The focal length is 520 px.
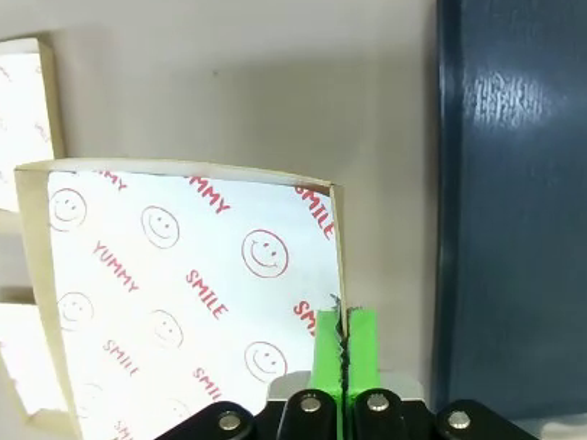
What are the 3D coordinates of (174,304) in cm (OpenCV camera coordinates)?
(-4.0, 2.8, 17.3)

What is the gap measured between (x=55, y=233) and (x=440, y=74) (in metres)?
0.233

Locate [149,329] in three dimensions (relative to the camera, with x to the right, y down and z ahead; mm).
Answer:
(-51, 38, 178)

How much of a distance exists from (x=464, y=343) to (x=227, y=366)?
0.258m

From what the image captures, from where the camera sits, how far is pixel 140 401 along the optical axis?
0.193m

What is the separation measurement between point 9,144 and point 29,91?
4.9 centimetres

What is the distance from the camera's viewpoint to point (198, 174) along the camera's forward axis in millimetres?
159

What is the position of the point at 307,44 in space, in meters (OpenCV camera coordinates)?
(0.008, -0.114, 0.329)

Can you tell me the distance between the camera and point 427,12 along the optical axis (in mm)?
311

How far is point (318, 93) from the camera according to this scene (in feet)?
1.114

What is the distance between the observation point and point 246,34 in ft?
1.093

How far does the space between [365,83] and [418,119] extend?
0.043 metres

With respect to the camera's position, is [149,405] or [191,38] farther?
[191,38]

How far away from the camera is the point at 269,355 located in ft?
0.563

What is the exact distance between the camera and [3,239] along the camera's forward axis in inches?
16.53

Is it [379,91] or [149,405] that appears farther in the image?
[379,91]

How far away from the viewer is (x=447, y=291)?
0.354 m

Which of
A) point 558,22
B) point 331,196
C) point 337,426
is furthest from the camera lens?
point 558,22

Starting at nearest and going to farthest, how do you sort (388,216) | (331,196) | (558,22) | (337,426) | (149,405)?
1. (337,426)
2. (331,196)
3. (149,405)
4. (558,22)
5. (388,216)

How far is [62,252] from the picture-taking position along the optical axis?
17.9cm

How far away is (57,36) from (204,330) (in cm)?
29.1

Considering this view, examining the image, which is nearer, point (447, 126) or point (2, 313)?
point (447, 126)

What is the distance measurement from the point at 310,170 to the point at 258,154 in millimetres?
38
